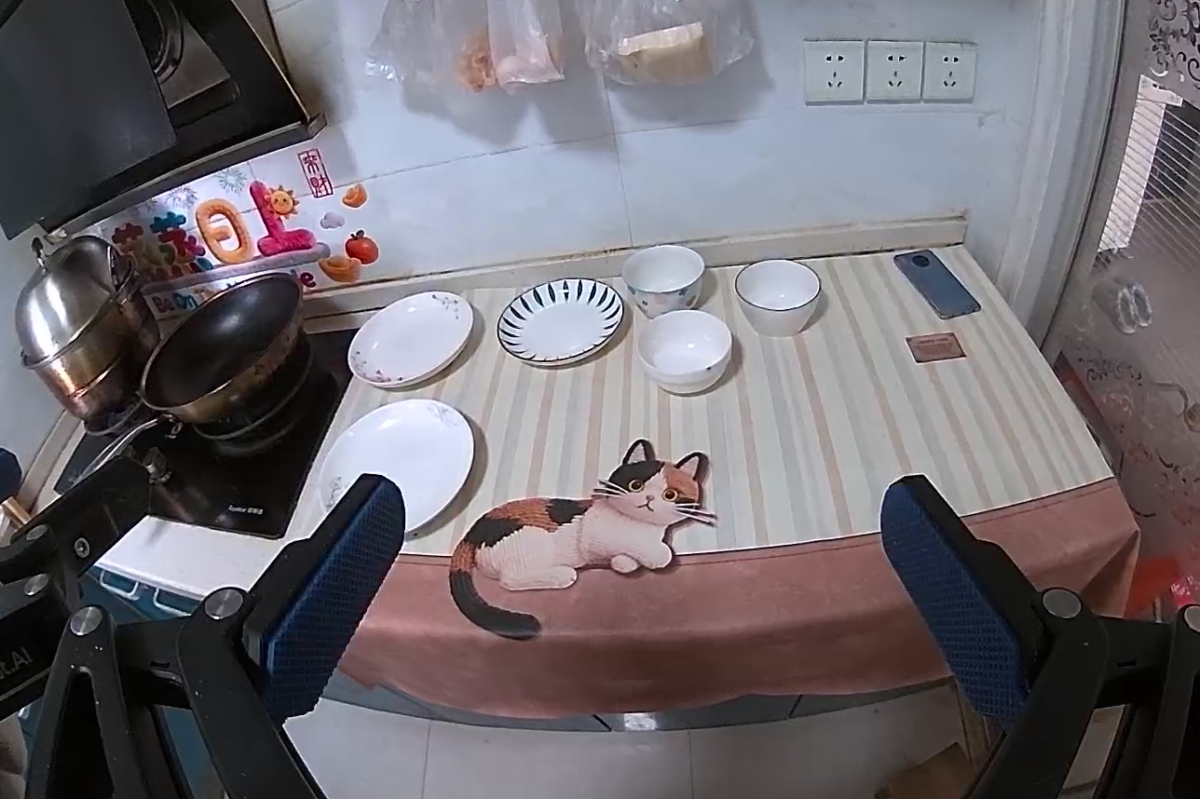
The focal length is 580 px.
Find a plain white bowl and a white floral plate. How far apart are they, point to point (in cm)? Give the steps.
Plain white bowl: pixel (778, 292), depth ≈ 76.6 cm
White floral plate: pixel (415, 334), depth ≈ 85.9 cm
Difference across the image ≈ 54.3 cm
Depth difference = 85.9 − 76.6 = 9.3 cm
Total distance = √(difference across the image² + depth difference²) = √(54.3² + 9.3²) = 55.1 cm
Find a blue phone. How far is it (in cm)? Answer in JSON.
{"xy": [923, 267], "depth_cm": 81.5}
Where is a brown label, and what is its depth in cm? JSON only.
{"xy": [934, 347], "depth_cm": 69.5}
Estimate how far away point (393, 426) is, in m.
0.708
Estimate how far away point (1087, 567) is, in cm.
45.7
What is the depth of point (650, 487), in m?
0.600
